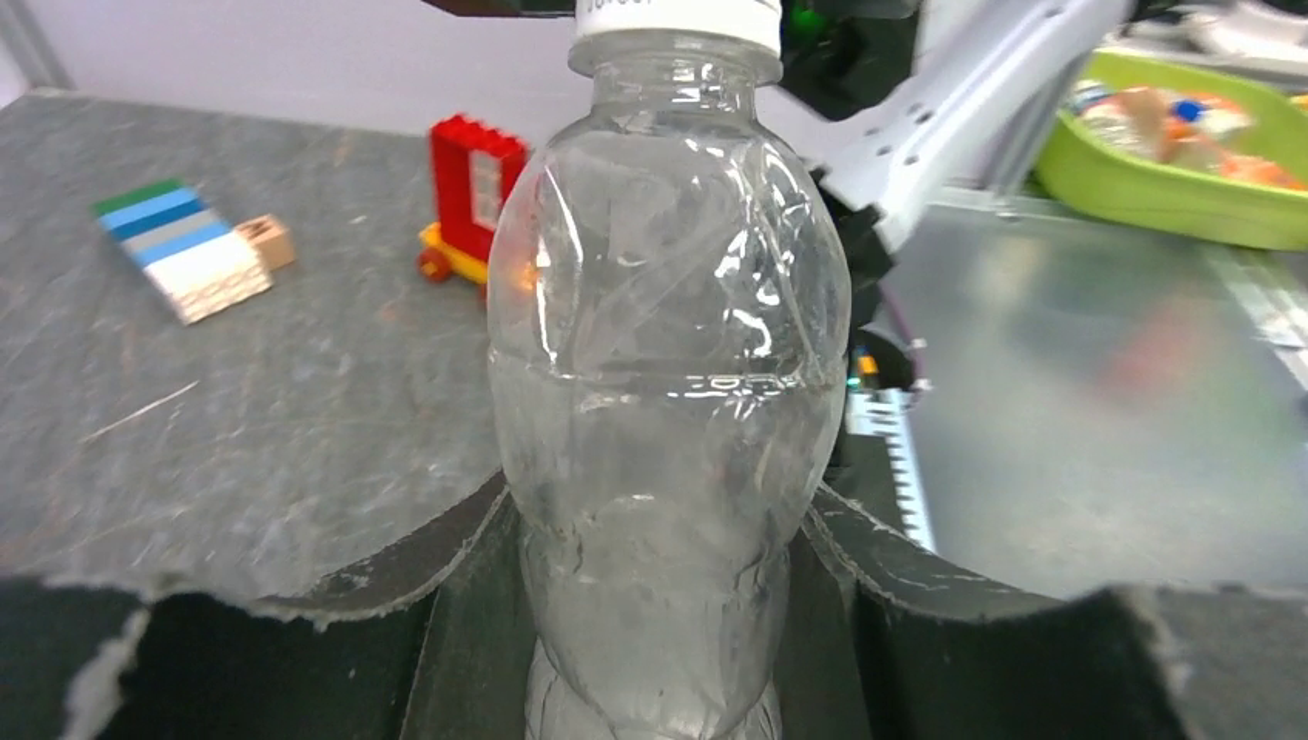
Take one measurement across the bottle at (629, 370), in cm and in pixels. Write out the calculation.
True span ≈ 5.1 cm
Endpoints: (489, 370), (844, 370)
Apparent span = 844 - 489 = 355 px
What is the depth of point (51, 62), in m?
0.678
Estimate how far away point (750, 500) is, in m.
0.091
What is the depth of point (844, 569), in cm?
8.0
